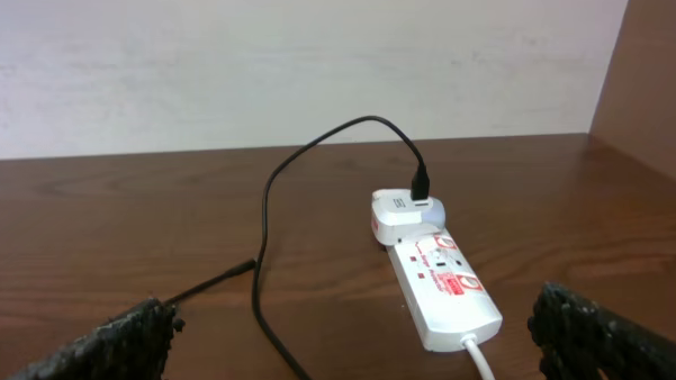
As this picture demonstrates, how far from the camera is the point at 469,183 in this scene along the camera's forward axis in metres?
0.50

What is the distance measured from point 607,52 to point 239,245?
0.65m

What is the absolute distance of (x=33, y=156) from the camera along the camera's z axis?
58.0cm

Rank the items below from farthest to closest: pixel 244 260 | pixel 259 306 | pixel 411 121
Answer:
1. pixel 411 121
2. pixel 244 260
3. pixel 259 306

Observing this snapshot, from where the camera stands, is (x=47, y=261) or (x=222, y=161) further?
(x=222, y=161)

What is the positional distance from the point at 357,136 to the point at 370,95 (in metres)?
0.07

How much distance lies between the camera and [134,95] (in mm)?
550

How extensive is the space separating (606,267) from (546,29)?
1.302 feet

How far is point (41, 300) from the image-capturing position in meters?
0.32

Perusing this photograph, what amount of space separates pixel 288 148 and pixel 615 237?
45.3 cm

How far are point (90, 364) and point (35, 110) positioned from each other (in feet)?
2.13

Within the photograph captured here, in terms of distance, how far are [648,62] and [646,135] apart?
10.7cm

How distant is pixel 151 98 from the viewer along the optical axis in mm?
555

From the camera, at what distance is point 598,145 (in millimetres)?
605

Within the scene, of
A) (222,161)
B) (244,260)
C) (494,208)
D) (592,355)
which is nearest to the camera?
(592,355)

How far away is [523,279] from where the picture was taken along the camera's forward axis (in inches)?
13.37

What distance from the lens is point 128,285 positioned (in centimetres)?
33.9

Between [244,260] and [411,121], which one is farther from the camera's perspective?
[411,121]

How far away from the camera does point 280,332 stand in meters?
0.29

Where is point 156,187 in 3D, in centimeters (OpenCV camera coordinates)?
(-24.6, -0.4, 49.5)

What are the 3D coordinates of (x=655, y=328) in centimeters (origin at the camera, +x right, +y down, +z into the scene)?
(25.6, 11.2, 28.9)

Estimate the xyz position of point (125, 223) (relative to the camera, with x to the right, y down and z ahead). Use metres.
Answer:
(-0.248, 0.039, 0.423)

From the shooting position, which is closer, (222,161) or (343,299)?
(343,299)
